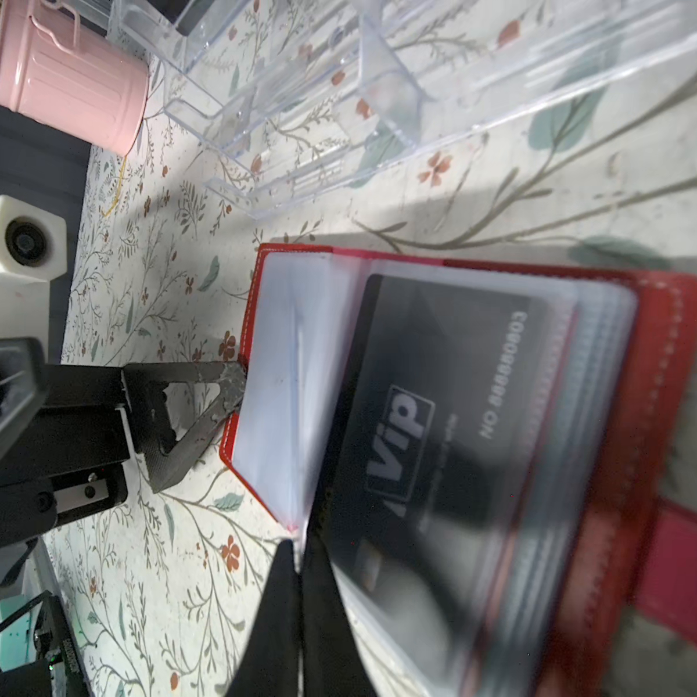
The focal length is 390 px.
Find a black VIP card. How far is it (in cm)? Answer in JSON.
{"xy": [422, 475], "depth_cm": 9.6}
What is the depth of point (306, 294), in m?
0.143
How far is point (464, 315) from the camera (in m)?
0.093
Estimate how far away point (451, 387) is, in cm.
9.3
